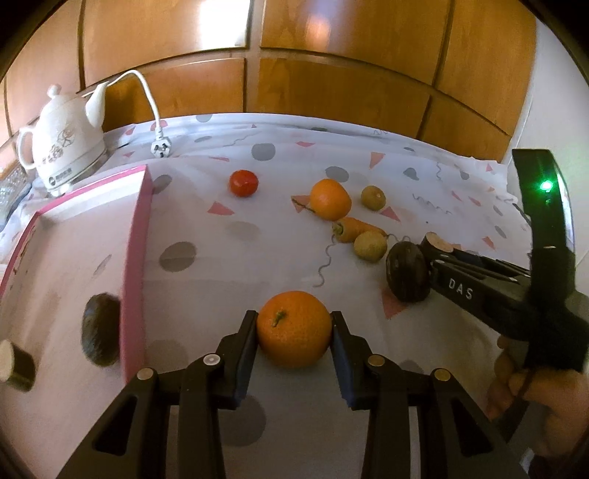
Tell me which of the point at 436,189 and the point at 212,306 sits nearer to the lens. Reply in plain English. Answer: Looks like the point at 212,306.
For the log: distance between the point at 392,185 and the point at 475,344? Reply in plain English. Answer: Approximately 224 mm.
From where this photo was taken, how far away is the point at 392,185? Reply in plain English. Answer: Roughly 276 mm.
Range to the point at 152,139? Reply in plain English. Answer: Looks like 313 mm.
